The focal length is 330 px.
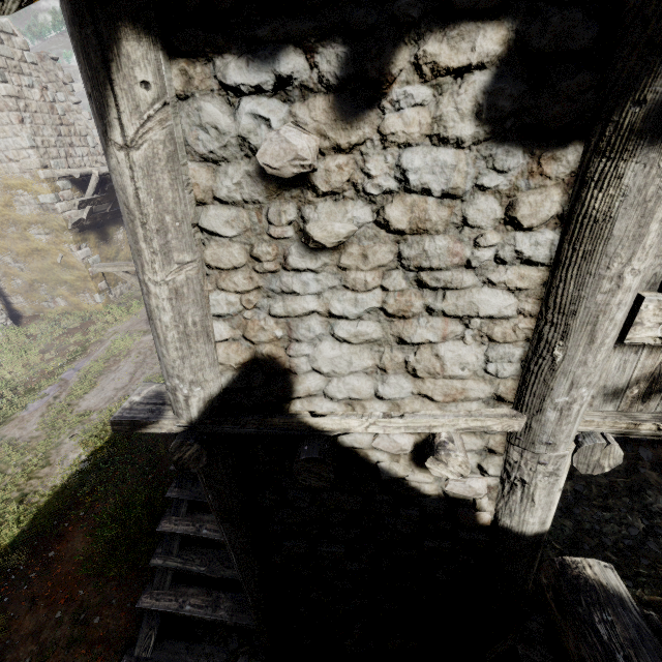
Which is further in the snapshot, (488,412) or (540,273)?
(488,412)

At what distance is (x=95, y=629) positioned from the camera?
19.4 feet

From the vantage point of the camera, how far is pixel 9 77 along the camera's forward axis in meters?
12.4

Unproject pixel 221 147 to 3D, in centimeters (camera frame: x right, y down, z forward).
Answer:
(-61, -102, 185)

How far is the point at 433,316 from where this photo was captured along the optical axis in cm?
213

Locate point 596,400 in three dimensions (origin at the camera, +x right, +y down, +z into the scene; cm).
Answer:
(192, 51, 240)

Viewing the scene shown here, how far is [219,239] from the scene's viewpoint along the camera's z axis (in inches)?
82.0

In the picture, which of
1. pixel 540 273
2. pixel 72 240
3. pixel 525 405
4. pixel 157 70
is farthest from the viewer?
pixel 72 240

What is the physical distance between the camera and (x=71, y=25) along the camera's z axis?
156cm

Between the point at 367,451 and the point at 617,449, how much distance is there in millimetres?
1736

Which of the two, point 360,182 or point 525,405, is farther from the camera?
point 525,405

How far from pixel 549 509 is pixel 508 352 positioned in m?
1.47

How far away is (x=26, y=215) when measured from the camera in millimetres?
14500

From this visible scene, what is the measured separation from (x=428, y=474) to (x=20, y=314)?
73.4 ft

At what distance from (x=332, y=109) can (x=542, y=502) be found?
309cm

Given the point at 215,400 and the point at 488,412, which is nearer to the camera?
the point at 488,412

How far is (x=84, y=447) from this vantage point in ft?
30.7

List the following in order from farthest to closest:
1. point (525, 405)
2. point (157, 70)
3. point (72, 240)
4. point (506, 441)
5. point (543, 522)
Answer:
1. point (72, 240)
2. point (543, 522)
3. point (506, 441)
4. point (525, 405)
5. point (157, 70)

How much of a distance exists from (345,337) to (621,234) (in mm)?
1573

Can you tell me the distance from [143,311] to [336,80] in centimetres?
1711

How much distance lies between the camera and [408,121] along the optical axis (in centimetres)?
169

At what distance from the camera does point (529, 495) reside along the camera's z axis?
256cm

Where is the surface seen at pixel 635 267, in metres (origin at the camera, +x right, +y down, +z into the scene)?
(1.58, -0.33, 1.72)
